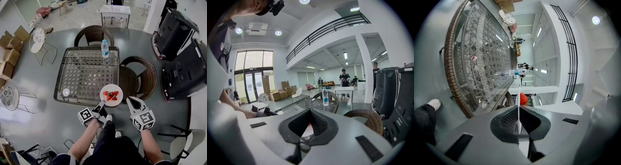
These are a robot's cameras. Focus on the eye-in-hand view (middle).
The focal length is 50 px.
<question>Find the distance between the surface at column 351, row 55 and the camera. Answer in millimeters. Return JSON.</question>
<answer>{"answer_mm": 2599}</answer>
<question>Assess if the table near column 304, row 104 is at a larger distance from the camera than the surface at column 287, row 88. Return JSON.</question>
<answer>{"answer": false}</answer>
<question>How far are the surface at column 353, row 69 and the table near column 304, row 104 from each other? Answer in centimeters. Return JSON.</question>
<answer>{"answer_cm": 647.6}</answer>
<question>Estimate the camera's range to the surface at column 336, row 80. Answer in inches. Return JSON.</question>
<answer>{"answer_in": 220.8}</answer>
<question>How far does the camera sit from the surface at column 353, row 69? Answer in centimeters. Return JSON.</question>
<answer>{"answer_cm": 433.4}</answer>
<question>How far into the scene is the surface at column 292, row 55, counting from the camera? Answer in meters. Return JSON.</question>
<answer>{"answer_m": 3.161}</answer>
